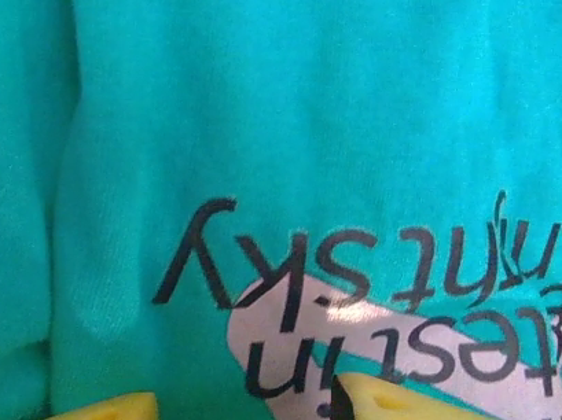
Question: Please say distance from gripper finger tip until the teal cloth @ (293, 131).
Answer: about 4.8 cm

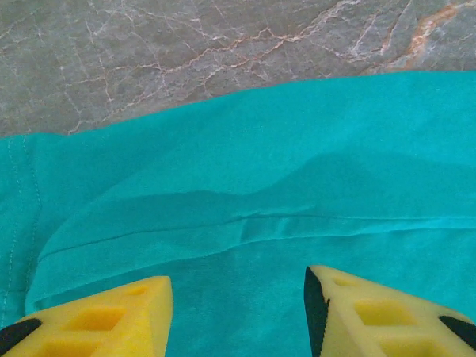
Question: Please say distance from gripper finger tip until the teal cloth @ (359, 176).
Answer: about 8.0 cm

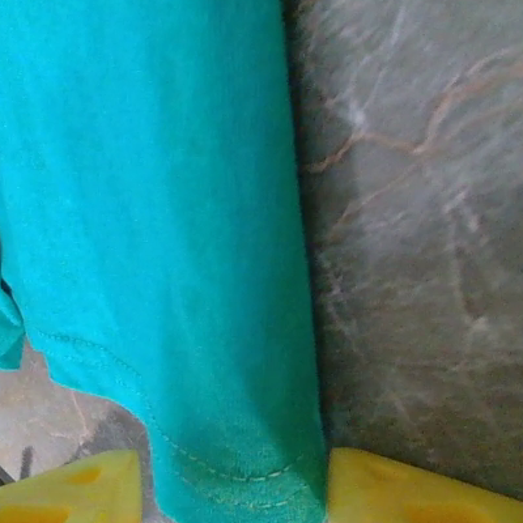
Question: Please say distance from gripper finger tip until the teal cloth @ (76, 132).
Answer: about 7.6 cm

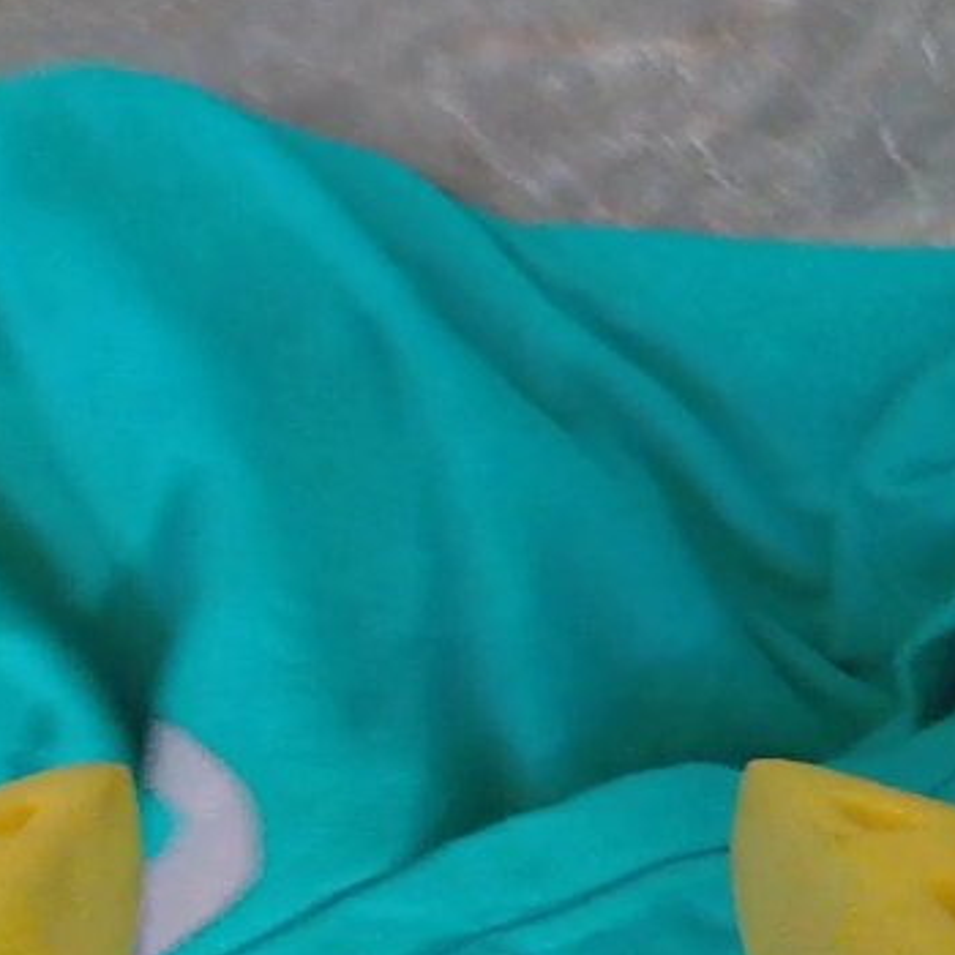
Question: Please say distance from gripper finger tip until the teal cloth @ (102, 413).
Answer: about 8.6 cm

